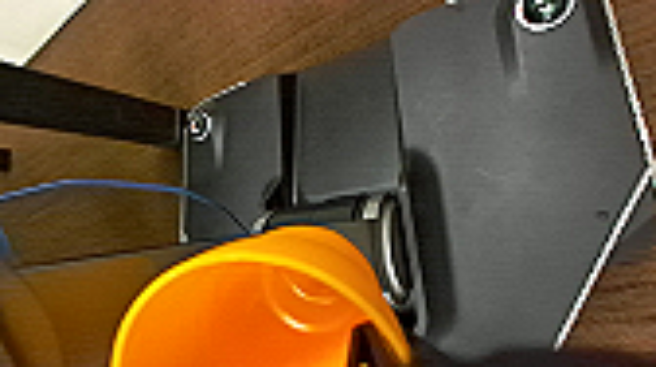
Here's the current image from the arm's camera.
How far does point x=236, y=115 lie from the point of view of this shot?
Answer:
approx. 24.2 inches
At what distance from the camera does point x=220, y=185 appear?
Answer:
approx. 23.9 inches
What's the depth of point x=560, y=232 in this frame?
Answer:
approx. 13.9 inches
Estimate how far from the lens point x=423, y=76 is.
Answer:
approx. 17.6 inches
Give me the depth of point x=372, y=185.
Answer:
approx. 19.2 inches
Point x=236, y=115 to point x=372, y=185, how far?
Answer:
approx. 11.2 inches
I want to know how far point x=626, y=146 is from the camera.
Answer:
approx. 13.2 inches
